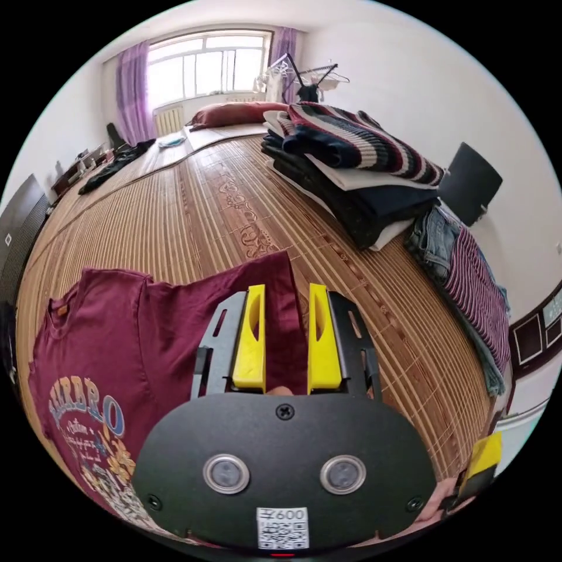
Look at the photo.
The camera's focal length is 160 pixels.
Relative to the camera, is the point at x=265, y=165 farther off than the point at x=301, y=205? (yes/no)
yes

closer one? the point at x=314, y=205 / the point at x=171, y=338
The point at x=171, y=338 is closest.

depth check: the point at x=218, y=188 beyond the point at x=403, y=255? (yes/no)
yes

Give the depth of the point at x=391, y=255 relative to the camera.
I'd estimate 269 mm.

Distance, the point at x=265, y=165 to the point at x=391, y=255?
Just about 378 mm.

